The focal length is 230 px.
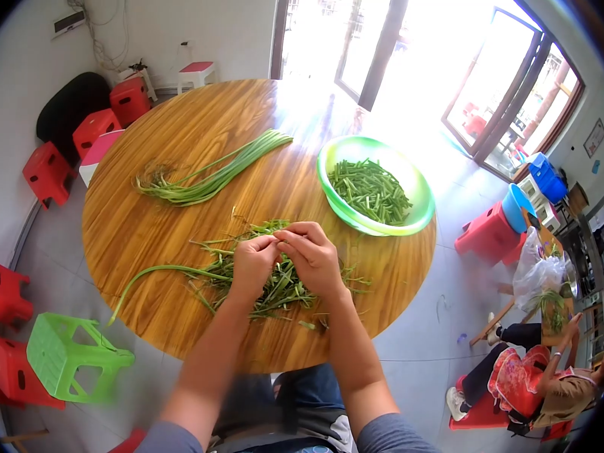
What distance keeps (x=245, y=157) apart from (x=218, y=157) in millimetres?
84

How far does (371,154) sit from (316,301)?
0.425m

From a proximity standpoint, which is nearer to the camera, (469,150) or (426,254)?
(426,254)

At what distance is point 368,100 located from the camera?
208.1cm

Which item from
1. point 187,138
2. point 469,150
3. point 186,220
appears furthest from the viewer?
point 469,150

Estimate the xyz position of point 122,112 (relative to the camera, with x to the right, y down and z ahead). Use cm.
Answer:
(-132.8, -88.3, 119.2)

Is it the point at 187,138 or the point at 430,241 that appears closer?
the point at 430,241

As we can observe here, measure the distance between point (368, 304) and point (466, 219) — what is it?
2006 mm

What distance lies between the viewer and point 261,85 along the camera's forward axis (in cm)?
83.2

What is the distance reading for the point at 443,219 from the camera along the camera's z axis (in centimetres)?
172.1

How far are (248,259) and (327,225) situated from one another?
24.2 cm

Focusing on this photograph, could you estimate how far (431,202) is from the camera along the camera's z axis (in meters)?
0.484

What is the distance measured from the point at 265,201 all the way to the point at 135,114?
163.1cm

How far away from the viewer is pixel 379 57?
5.520ft

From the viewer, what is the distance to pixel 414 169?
539 millimetres

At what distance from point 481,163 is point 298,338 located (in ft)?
10.785

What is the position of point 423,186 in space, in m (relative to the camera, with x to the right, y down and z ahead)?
(0.307, -0.102, 0.520)

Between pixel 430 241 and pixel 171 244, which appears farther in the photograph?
pixel 430 241

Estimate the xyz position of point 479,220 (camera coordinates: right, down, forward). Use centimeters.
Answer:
(139.1, -6.1, 142.2)

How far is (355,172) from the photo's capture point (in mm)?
575

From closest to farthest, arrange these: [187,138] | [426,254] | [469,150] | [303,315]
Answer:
1. [303,315]
2. [426,254]
3. [187,138]
4. [469,150]

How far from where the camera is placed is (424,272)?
493 millimetres

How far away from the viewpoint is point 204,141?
1.979 feet
